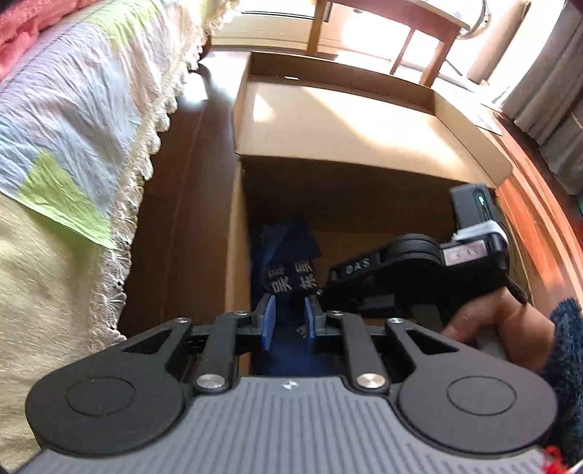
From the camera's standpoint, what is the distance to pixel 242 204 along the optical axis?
0.229 meters

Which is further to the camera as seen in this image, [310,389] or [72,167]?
[72,167]

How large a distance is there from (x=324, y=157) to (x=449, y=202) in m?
0.180

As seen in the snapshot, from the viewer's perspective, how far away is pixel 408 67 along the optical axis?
1040 millimetres

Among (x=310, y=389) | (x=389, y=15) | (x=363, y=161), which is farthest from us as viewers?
(x=389, y=15)

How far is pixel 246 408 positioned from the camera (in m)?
0.052

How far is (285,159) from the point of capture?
23.2 cm

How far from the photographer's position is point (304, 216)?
0.296 m

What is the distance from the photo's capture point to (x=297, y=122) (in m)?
0.271

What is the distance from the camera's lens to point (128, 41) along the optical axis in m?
0.216

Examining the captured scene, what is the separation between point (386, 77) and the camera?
369 millimetres

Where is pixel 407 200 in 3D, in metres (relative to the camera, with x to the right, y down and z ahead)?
(0.129, -0.047, 0.293)

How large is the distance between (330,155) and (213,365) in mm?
217

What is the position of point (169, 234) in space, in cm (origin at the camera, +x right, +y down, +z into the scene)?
(-23.8, -1.2, 48.1)

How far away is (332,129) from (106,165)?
24.8 centimetres

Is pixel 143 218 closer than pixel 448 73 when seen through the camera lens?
Yes

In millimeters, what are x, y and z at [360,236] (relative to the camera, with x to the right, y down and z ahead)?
(82, -6, 336)

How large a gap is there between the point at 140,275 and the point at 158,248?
0.206 feet

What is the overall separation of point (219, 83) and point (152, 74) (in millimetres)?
510

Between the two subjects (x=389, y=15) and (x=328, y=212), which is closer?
(x=328, y=212)

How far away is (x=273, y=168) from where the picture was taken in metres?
0.239

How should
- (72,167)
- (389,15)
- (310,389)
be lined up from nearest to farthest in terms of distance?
(310,389) < (72,167) < (389,15)

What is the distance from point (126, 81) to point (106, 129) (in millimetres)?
76
